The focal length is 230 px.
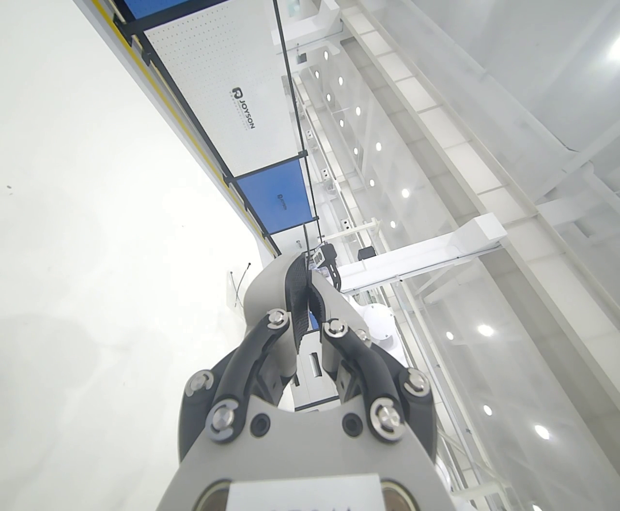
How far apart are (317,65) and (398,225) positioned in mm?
4844

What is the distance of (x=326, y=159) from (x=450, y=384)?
587.5cm

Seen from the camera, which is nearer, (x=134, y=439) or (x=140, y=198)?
(x=134, y=439)

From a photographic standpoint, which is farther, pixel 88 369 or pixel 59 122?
pixel 59 122

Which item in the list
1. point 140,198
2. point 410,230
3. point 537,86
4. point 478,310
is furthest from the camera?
point 410,230

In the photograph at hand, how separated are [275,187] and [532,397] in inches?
175.78

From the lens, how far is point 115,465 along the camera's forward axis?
15.2 centimetres

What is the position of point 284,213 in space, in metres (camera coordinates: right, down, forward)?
(-0.319, -0.902, 3.628)

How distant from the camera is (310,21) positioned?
13.746ft

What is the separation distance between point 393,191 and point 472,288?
251.6 centimetres

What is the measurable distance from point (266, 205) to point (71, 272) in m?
3.378

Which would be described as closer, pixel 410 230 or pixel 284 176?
pixel 284 176

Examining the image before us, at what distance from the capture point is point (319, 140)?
5972 mm

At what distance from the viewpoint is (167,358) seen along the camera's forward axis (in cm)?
24.0

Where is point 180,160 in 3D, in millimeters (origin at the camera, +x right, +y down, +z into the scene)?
(-233, -205, 414)

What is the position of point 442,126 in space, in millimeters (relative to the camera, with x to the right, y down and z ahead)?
(2156, -2212, 3375)

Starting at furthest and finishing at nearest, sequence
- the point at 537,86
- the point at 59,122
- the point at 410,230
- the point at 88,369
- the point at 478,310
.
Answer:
the point at 410,230 > the point at 478,310 > the point at 537,86 > the point at 59,122 > the point at 88,369

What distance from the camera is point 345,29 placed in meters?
4.447

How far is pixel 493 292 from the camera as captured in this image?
127.52 inches

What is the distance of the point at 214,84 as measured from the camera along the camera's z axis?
177.1 centimetres

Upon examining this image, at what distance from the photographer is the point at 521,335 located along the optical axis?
2.855 m

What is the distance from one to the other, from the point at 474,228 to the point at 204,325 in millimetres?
3344

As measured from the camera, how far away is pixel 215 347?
345 millimetres
